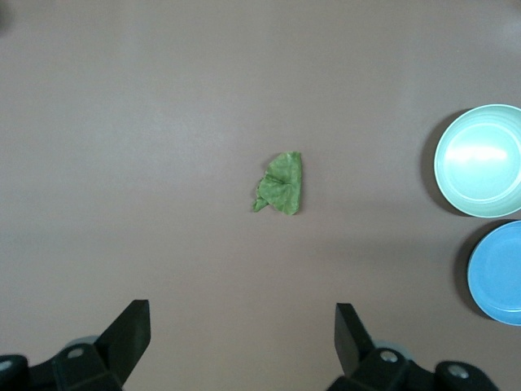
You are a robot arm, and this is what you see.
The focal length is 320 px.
the blue plate at (496, 273) depth estimate: 58.5 centimeters
required jaw opening for the lettuce at (280, 185): 7.5 centimeters
the lettuce at (280, 185) z distance from camera: 57.3 centimeters
viewer distance to the mint plate at (479, 160): 56.6 centimeters
